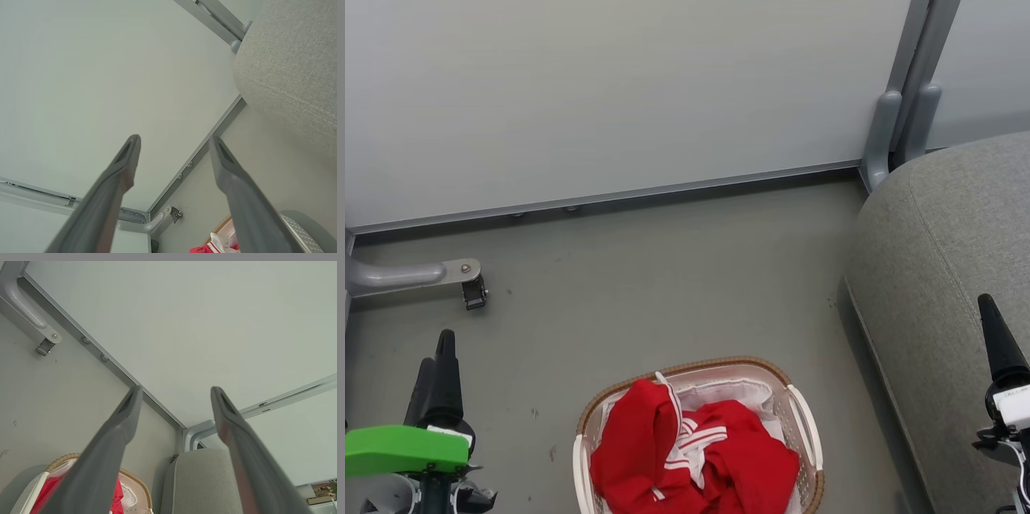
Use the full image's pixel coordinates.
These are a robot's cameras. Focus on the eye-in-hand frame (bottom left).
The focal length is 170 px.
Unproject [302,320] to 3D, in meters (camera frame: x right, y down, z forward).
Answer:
(0.426, -0.214, 0.519)

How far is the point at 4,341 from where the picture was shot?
46.7cm

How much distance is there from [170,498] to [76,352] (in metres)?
0.636

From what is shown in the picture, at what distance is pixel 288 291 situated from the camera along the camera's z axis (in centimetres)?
47.1

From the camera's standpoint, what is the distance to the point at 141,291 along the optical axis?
0.519 m

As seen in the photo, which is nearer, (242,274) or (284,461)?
(242,274)

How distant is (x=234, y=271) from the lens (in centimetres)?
45.7

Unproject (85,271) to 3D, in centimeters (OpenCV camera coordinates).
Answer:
(-24.7, -34.9, 49.5)

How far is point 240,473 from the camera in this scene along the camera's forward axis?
0.068 meters

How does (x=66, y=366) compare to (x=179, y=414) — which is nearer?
(x=66, y=366)

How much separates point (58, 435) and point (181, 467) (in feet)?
1.425

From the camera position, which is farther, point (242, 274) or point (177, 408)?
point (177, 408)

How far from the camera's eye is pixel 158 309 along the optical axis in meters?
0.550

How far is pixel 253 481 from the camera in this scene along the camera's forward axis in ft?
0.192

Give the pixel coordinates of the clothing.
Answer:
(50,487)

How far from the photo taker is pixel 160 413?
37.16 inches

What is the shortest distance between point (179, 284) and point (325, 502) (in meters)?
4.716

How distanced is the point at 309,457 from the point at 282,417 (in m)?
0.467
